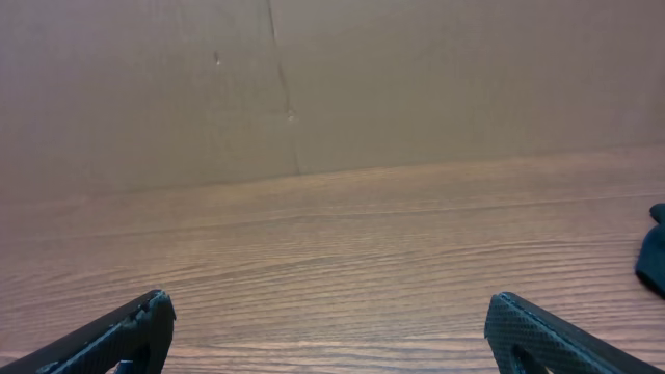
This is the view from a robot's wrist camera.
Need the left-right offset of the black fabric at (649, 268) wrt the fingertips. 303 mm right or so.
Tell me whether the jaws would still fall short of the black fabric at (649, 268) once pushed 130 mm along their axis. Answer yes or no. yes
